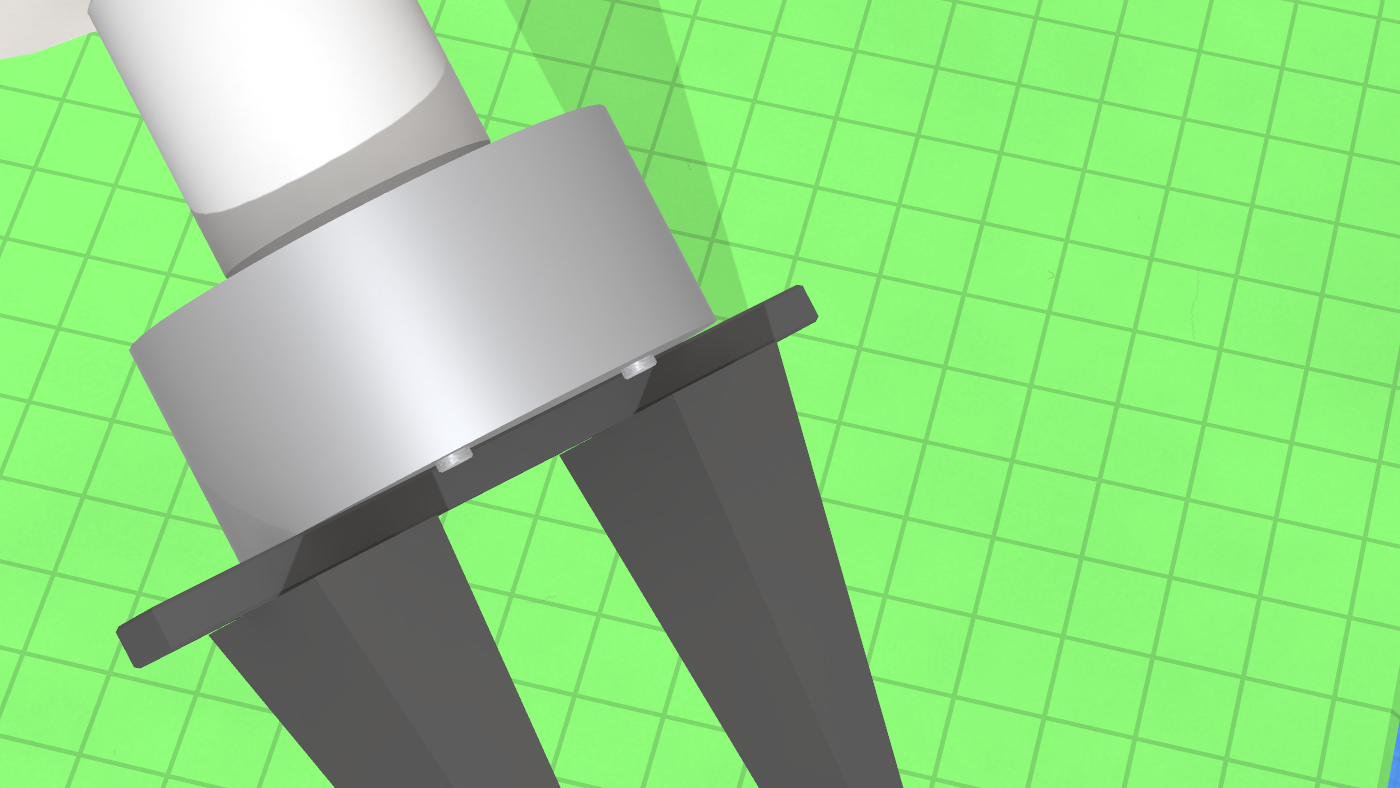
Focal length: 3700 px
camera proximity the spot at (754, 227) vs the spot at (738, 683):
The spot at (738, 683).
far object the spot at (291, 178) vs the spot at (207, 268):
The spot at (207, 268).
measured depth of the spot at (1023, 562):
70.3 cm.
